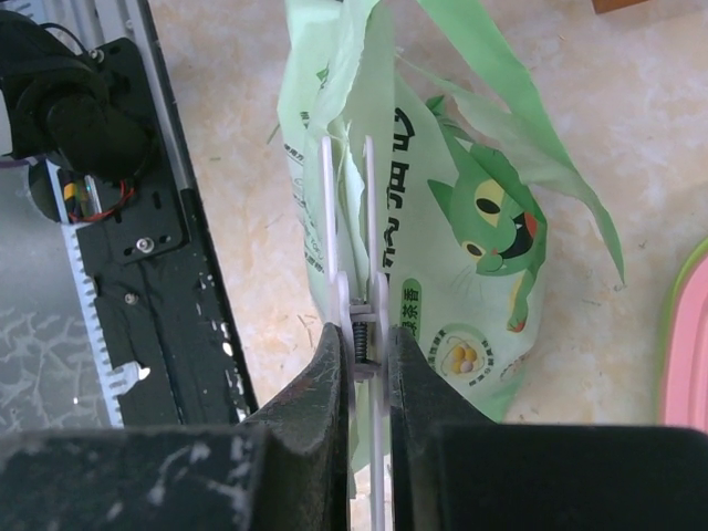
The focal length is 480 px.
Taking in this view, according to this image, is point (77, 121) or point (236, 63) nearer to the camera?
point (77, 121)

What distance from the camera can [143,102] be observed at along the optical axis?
0.444 m

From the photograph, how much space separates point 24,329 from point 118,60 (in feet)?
0.857

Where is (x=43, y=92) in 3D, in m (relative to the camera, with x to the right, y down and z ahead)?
(-0.197, -0.110, 0.320)

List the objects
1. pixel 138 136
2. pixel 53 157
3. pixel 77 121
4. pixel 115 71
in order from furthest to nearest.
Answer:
pixel 115 71 → pixel 138 136 → pixel 53 157 → pixel 77 121

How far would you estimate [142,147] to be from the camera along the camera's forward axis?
0.423 metres

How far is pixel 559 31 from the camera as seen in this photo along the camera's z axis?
37.2 cm

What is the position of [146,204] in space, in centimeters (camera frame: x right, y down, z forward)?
(-18.1, -5.4, 43.6)

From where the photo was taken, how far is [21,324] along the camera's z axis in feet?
1.516

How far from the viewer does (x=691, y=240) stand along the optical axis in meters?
0.343

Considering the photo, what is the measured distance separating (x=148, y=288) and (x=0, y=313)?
15.2cm

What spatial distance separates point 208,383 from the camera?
42.4 centimetres

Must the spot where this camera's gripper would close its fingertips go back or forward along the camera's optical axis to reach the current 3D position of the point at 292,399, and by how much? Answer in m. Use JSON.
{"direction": "back", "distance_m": 0.060}

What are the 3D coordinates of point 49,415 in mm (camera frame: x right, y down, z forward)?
(-274, 136, 451)

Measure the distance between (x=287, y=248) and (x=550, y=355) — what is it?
0.766 ft

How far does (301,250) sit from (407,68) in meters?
0.176

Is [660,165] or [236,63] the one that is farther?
[236,63]

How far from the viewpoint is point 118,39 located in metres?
0.452

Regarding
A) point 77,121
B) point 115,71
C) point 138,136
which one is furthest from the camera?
point 115,71

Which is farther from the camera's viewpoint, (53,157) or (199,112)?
(199,112)

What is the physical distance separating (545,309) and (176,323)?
1.028ft

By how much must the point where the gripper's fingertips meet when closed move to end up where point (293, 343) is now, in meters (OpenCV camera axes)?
(-0.058, 0.045, 0.262)

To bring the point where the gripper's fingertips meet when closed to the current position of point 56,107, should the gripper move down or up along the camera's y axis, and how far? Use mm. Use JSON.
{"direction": "up", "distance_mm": 125}

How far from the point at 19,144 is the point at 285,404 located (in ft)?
1.089

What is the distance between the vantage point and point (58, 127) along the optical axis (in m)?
0.333

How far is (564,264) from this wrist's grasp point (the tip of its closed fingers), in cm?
26.8

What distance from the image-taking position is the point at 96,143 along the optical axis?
0.373 metres
